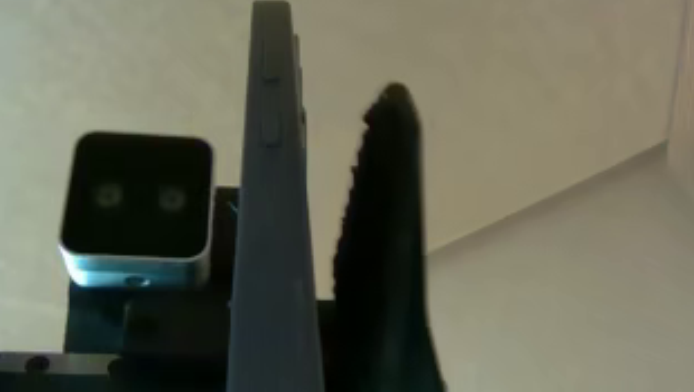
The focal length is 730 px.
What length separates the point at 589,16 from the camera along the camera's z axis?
625 mm

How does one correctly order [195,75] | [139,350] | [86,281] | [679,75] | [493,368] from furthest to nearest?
[493,368], [679,75], [195,75], [86,281], [139,350]

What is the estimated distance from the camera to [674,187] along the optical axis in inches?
36.94

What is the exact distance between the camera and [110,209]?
0.647 feet

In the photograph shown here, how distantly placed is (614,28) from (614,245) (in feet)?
1.191

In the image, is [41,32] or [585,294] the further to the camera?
[585,294]

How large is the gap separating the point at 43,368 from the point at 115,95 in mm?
363

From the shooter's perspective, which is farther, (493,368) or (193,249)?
(493,368)

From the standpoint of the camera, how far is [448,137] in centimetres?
71.2

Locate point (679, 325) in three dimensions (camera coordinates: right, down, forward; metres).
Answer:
(0.387, 0.153, 0.869)

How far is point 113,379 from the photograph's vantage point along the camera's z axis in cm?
15.8

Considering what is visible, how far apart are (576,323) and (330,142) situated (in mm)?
442

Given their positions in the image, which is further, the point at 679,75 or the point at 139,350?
the point at 679,75

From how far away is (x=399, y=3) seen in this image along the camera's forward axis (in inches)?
20.67

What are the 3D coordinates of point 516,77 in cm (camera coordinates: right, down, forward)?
(14.9, -10.5, 66.4)

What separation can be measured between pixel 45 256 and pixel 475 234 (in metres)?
0.564

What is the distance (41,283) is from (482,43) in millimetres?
449

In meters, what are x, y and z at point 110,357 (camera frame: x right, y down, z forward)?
(-0.057, 0.039, 0.169)

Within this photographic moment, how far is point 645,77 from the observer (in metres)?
0.749

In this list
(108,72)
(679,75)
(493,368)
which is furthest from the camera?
(493,368)

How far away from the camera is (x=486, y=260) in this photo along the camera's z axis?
961 millimetres

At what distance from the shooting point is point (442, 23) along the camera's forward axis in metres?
0.562

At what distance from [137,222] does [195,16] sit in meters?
0.298
